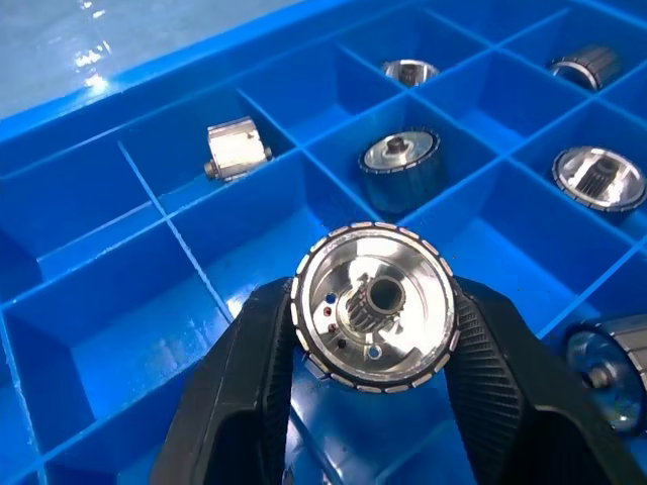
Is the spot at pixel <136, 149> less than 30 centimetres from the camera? yep
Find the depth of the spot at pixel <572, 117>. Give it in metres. That's 0.163 metres.
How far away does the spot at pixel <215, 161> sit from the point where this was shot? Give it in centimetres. Looks like 16.4 centimetres.
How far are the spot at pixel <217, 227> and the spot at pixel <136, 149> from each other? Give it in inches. Just about 1.9 inches.
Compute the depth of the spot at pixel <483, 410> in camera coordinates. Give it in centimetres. 7.3 centimetres or so.
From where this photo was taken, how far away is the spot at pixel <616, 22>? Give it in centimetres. The depth is 18.3 centimetres.
